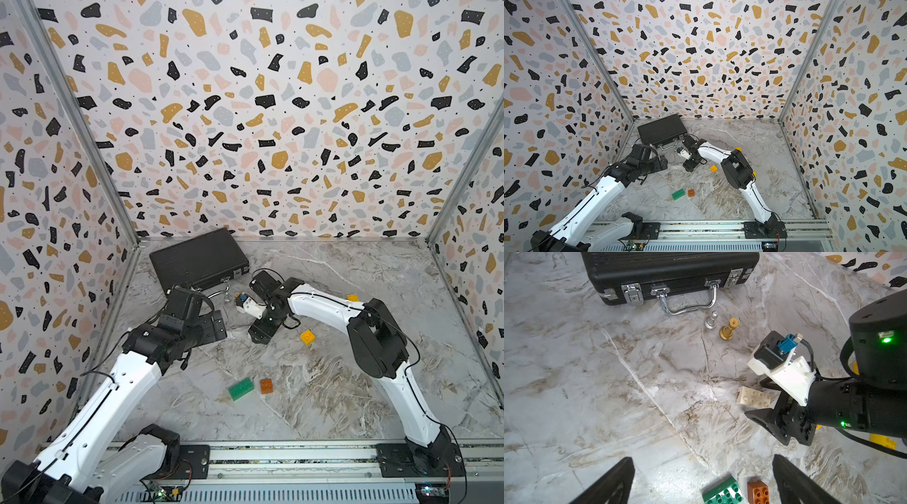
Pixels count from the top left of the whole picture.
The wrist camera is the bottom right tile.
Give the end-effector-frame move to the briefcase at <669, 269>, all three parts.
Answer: 2.1 inches left; 5.4 inches up; 8.5 inches forward
